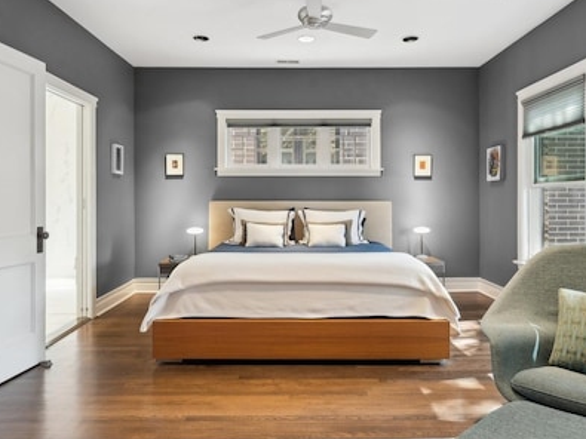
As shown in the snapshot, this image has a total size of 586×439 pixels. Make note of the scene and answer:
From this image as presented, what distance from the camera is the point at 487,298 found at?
4931 mm

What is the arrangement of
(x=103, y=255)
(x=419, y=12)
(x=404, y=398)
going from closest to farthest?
(x=404, y=398), (x=419, y=12), (x=103, y=255)

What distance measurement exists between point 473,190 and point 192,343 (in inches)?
152

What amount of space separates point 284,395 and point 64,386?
1.35 meters

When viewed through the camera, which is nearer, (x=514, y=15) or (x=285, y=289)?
(x=285, y=289)

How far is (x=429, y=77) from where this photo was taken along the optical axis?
530cm

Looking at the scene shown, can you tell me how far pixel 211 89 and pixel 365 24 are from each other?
2.12 meters

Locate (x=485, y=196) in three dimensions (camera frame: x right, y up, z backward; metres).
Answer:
(2.24, 0.27, -5.17)

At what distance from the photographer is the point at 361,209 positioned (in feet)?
16.8

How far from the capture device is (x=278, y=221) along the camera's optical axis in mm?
4765

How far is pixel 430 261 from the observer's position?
477cm

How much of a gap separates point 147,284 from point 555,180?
4442mm

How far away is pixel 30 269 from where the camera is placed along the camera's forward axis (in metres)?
2.99

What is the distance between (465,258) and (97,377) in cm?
418

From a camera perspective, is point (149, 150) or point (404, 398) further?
point (149, 150)

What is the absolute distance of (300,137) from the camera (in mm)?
5359

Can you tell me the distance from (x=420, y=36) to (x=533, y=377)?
3460 mm

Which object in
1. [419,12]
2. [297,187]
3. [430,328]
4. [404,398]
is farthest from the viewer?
[297,187]

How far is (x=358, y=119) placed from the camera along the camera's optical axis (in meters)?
5.31

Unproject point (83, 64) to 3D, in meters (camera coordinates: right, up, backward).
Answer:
(-1.89, 1.40, -4.05)

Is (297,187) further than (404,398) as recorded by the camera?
Yes

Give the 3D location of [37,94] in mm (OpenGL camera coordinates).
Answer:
(-1725, 850, -3044)

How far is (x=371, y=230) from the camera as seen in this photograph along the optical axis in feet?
17.3
